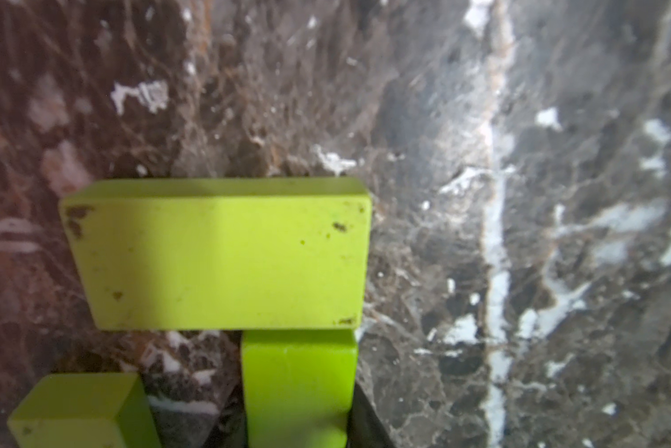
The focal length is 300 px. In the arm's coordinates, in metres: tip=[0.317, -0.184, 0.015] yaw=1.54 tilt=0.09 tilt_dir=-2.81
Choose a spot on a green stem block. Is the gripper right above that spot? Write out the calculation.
Green stem block: at (299, 411)
Going straight down, the gripper lands at: (297, 399)
Error right in the image ~ 0.001 m
Error up in the image ~ 0.012 m, ignoring height (the point only appears below the landing spot because of the viewpoint)
Image right, in the arm's axes = (cos(yaw), sin(yaw)) = (cos(1.54), sin(1.54)) = (0.031, 1.000)
Image up, in the arm's axes = (-sin(yaw), cos(yaw)) = (-1.000, 0.031)
Move = error right * image right + error up * image up = 0.001 * (0.031, 1.000) + 0.012 * (-1.000, 0.031) = (-0.012, 0.001) m
Target = tip + move = (0.317, -0.184) + (-0.012, 0.001) = (0.305, -0.183) m
Length of the move = sqrt((-0.012)**2 + 0.001**2) = 0.012 m
Lined up (within 0.02 m)? 0.012 < 0.02, so yes
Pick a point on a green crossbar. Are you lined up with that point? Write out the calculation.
Green crossbar: at (220, 254)
Going straight down, the gripper lands at: (297, 399)
Error right in the image ~ -0.016 m
Error up in the image ~ 0.056 m
Image right, in the arm's axes = (cos(yaw), sin(yaw)) = (cos(1.54), sin(1.54)) = (0.031, 1.000)
Image up, in the arm's axes = (-sin(yaw), cos(yaw)) = (-1.000, 0.031)
Move = error right * image right + error up * image up = -0.016 * (0.031, 1.000) + 0.056 * (-1.000, 0.031) = (-0.056, -0.014) m
Target = tip + move = (0.317, -0.184) + (-0.056, -0.014) = (0.261, -0.198) m
Length of the move = sqrt((-0.056)**2 + (-0.014)**2) = 0.058 m
Lined up (within 0.02 m)? 0.058 >= 0.02, so no
